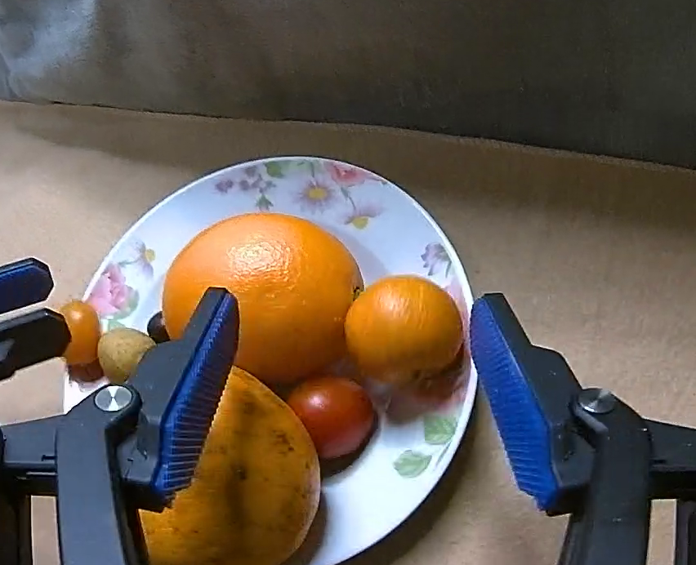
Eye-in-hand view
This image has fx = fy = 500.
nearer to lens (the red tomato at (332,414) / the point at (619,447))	point at (619,447)
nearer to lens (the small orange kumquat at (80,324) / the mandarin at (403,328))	mandarin
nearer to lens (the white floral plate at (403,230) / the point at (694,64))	point at (694,64)
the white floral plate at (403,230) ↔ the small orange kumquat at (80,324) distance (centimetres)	14
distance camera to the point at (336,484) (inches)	7
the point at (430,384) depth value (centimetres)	17
